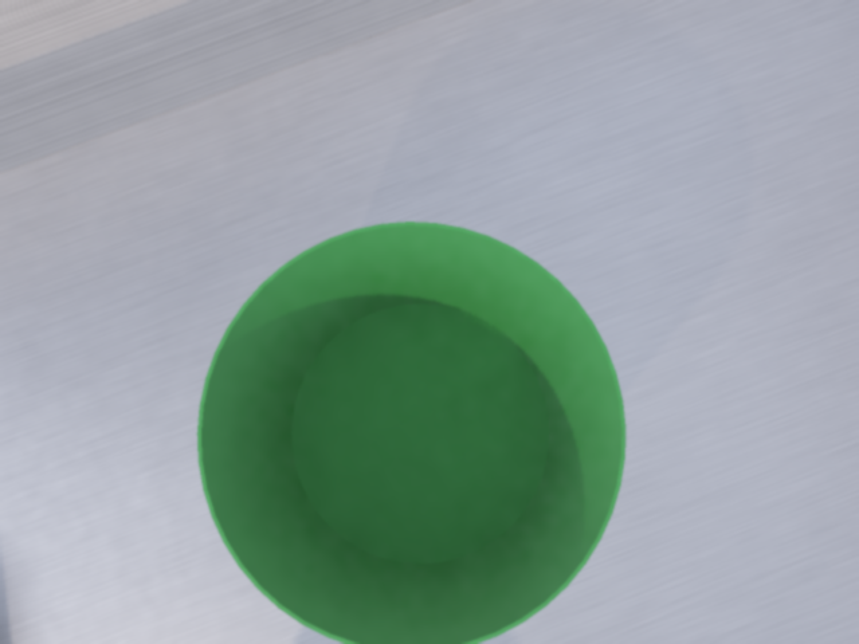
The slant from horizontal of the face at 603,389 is 84 degrees.
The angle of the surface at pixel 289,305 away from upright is 7 degrees.
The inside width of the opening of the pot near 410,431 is 13.6 cm.
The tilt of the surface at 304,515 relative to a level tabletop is 82 degrees.
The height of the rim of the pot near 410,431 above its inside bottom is 9.7 cm.
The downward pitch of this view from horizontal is 83 degrees.
